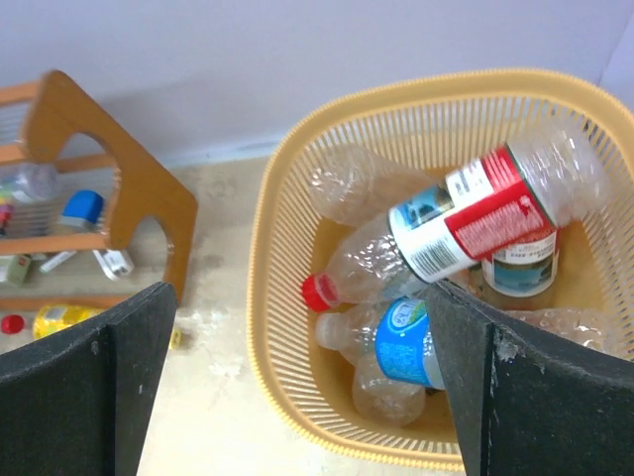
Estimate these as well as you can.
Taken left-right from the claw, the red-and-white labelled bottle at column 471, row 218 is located 10.9 centimetres to the right.
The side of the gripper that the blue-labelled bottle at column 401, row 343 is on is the right.
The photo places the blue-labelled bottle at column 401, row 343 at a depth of 29.7 centimetres.
